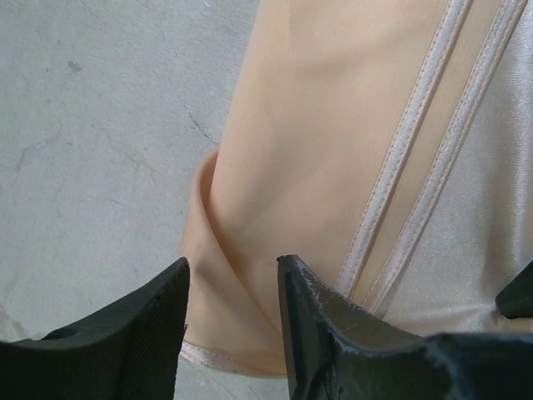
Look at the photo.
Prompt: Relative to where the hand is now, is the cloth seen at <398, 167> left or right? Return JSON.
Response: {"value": "right"}

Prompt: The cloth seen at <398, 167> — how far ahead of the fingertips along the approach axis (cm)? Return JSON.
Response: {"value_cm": 3.0}

